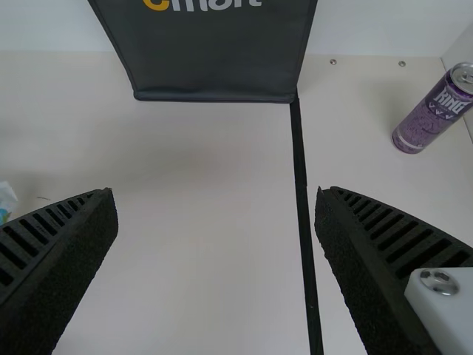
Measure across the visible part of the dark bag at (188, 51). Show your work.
Physical span ≈ 28.8 cm
Edges: (117, 51), (304, 51)
Apparent span = 304 - 117 = 187 px
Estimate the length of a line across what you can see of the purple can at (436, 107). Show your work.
Physical span ≈ 5.3 cm
Edges: (426, 97), (452, 123)
Apparent span = √((452 - 426)² + (123 - 97)²) = 37 px
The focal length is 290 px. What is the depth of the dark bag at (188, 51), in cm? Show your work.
Distance = focal length × physical span / apparent span = 290 × 28.8 / 187 = 44.7 cm
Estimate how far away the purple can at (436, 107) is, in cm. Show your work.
Distance = focal length × physical span / apparent span = 290 × 5.3 / 37 = 41.5 cm
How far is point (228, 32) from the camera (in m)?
0.412
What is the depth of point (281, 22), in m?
0.398
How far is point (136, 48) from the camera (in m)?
0.439
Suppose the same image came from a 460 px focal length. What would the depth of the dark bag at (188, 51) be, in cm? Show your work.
Distance = focal length × physical span / apparent span = 460 × 28.8 / 187 = 70.8 cm
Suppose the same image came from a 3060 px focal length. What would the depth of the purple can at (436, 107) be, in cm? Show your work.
Distance = focal length × physical span / apparent span = 3060 × 5.3 / 37 = 438.3 cm
